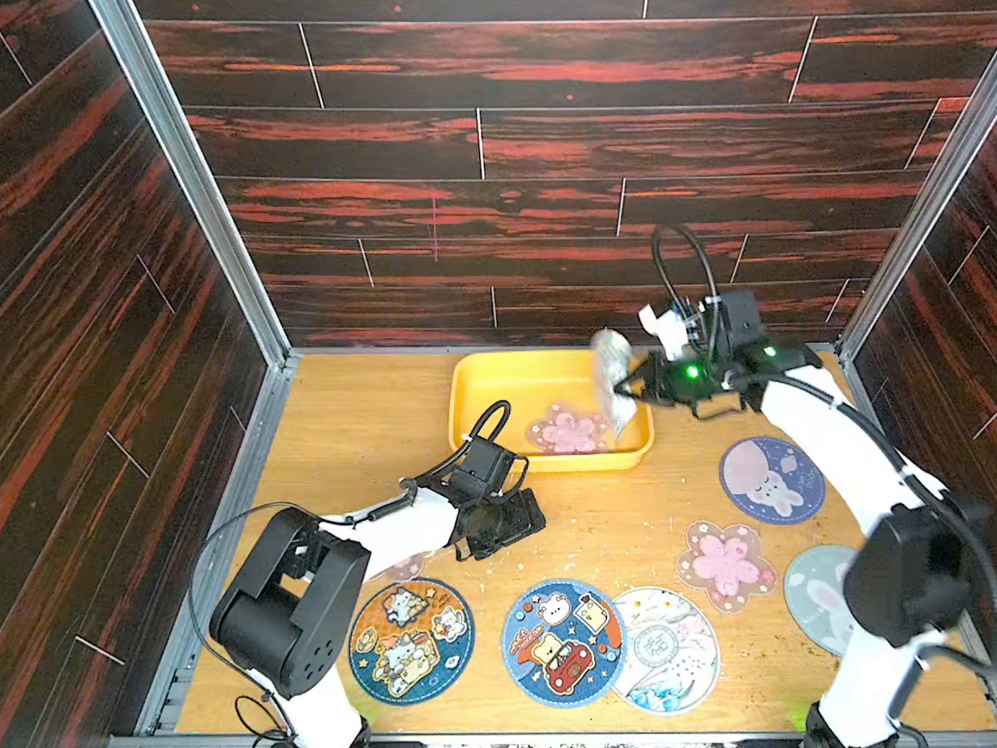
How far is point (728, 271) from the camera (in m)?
1.090
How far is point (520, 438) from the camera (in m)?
1.063
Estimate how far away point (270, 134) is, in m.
0.901
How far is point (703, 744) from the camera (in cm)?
77.9
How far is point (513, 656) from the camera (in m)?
0.841
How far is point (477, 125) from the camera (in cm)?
87.8
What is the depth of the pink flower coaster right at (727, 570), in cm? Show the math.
Edge pixels: (724, 613), (730, 526)
True size ≈ 14.0 cm
Size in the image = √((730 - 724)² + (613 - 526)²) = 87 px
Focal length ≈ 590 px
Distance from the camera = focal length · true size / size in the image = 590 · 14.0 / 87 = 94.9 cm
